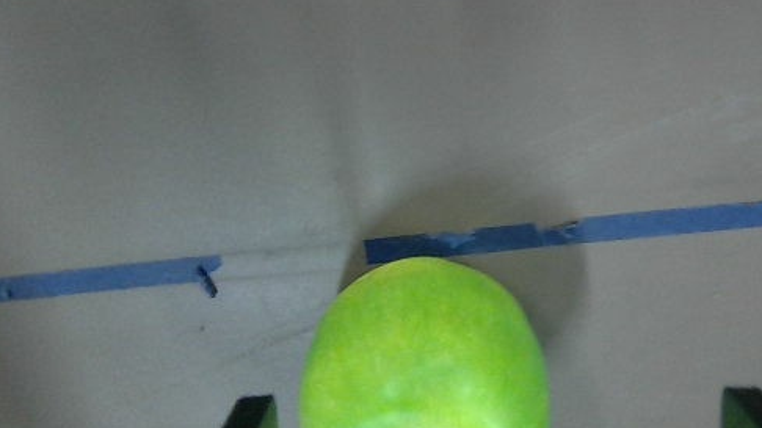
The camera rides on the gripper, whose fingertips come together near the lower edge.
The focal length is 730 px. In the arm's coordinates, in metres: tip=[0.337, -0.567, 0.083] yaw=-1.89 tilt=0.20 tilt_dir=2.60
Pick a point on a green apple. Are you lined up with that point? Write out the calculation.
Green apple: at (425, 384)
Going straight down, the gripper lands at: (487, 235)
Error right in the image ≈ -0.018 m
Error up in the image ≈ -0.020 m
Image right, in the arm's axes = (cos(yaw), sin(yaw)) = (cos(-1.89), sin(-1.89)) = (-0.314, -0.949)
Image up, in the arm's axes = (-sin(yaw), cos(yaw)) = (0.949, -0.314)
Move = error right × image right + error up × image up = -0.018 × (-0.314, -0.949) + (-0.020) × (0.949, -0.314) = (-0.013, 0.023) m
Goal = tip + move = (0.337, -0.567) + (-0.013, 0.023) = (0.324, -0.544) m
Distance to move = √((-0.013)² + 0.023²) = 0.026 m
Lined up (within 0.02 m)? 0.026 ≥ 0.02, so no
